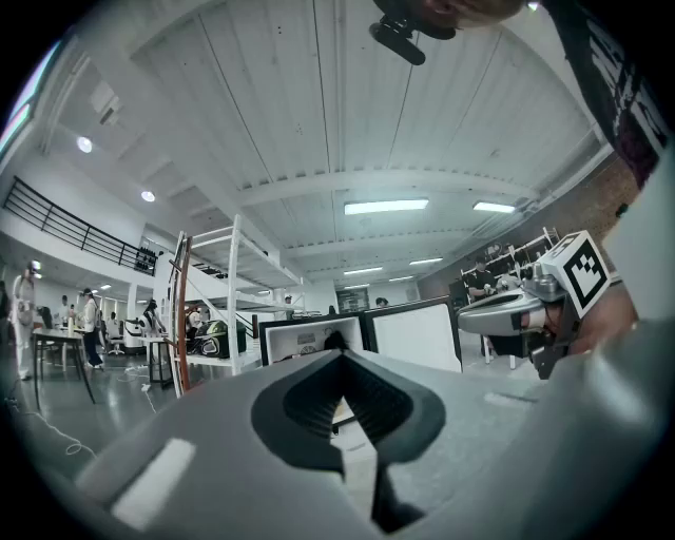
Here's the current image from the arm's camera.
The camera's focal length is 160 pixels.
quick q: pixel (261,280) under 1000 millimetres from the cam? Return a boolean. False
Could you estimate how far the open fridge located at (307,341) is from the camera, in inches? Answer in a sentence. The z-distance from the camera to the open fridge located at (307,341) is 29.3 inches.
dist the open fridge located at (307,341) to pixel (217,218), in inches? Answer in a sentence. The vector from the open fridge located at (307,341) to pixel (217,218) has a length of 128.2 inches.
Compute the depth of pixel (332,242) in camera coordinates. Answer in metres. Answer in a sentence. Pixel (332,242) is at a depth of 3.656 metres.
